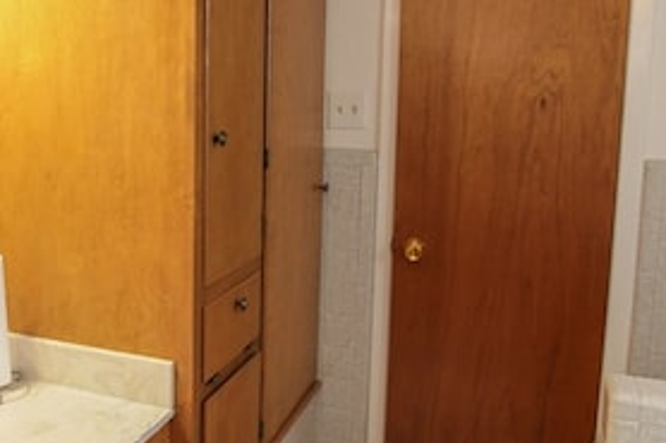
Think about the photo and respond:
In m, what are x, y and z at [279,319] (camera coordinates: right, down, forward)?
(-0.17, 0.28, 2.13)

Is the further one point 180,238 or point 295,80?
point 295,80

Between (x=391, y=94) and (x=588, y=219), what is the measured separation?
695 millimetres

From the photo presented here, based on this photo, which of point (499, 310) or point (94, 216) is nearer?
point (94, 216)

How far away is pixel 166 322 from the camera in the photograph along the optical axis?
5.03 ft

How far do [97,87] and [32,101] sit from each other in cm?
17

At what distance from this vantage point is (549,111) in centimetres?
238

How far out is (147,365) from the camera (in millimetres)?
1551

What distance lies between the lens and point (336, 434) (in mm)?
2665

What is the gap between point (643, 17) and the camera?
2299mm

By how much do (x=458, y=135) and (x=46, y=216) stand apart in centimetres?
137

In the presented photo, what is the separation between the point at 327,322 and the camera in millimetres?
2606

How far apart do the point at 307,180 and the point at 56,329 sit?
101 centimetres

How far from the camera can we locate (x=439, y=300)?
253cm

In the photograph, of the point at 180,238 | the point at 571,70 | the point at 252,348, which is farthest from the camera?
the point at 571,70

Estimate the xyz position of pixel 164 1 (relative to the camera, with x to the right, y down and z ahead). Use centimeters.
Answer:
(-35, -45, 144)

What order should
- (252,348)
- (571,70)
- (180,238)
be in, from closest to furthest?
1. (180,238)
2. (252,348)
3. (571,70)

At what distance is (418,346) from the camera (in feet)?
8.42

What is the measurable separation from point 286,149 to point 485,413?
1.13m

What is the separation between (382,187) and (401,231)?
156mm

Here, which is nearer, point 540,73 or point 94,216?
point 94,216

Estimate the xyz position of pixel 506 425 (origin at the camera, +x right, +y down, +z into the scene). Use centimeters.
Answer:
(53, 66, 255)

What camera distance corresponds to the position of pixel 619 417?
162 cm
